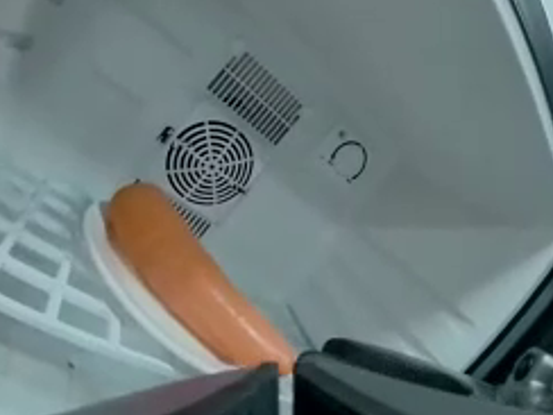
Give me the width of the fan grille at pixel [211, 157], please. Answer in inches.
3.3

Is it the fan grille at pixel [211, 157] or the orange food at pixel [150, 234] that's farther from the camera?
fan grille

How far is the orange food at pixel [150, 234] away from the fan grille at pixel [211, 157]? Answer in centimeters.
11.6

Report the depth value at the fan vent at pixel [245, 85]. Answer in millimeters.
306

